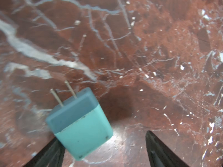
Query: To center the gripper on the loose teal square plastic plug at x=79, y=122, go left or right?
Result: Left
